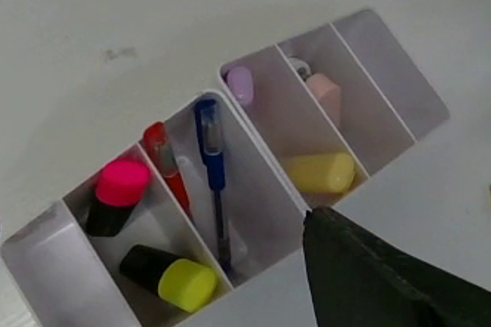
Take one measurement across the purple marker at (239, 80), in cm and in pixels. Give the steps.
Real size ≈ 2.0 cm
Endpoints: (231, 68), (252, 99)
Size in the image = √((252 - 231)² + (99 - 68)²) = 37 px
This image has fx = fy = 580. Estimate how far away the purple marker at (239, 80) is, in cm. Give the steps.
Distance = focal length · real size / size in the image = 580 · 2.0 / 37 = 31.4 cm
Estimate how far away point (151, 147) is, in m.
0.310
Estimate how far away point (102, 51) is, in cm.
44.5
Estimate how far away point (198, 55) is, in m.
0.451
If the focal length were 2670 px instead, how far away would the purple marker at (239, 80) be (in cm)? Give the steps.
Distance = focal length · real size / size in the image = 2670 · 2.0 / 37 = 144.3 cm
